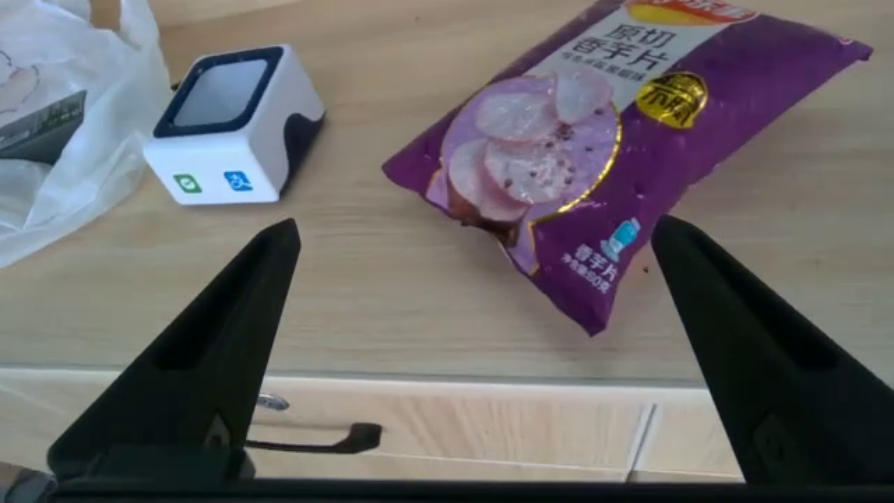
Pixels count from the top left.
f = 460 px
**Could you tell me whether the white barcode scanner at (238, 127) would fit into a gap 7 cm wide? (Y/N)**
N

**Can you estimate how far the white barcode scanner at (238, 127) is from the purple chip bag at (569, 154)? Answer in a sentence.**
The direct distance between the purple chip bag at (569, 154) and the white barcode scanner at (238, 127) works out to 21.6 cm.

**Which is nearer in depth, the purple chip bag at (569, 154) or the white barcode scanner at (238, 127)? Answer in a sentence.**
Weighing the purple chip bag at (569, 154) against the white barcode scanner at (238, 127) for camera distance, the nearer is the purple chip bag.

